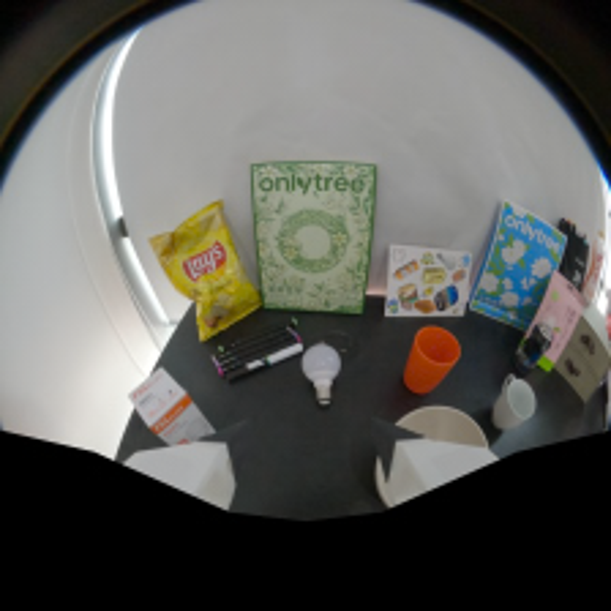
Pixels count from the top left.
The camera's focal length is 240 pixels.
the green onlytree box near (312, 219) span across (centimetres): 20.8
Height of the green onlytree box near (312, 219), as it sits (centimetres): 28.5
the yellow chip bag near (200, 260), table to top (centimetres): 21.2
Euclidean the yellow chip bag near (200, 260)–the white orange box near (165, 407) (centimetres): 27.6
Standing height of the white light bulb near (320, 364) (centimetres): 6.5
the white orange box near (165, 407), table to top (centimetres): 12.8
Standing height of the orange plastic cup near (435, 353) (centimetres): 9.3
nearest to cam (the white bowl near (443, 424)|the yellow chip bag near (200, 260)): white bowl
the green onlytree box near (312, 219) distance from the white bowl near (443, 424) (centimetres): 36.9
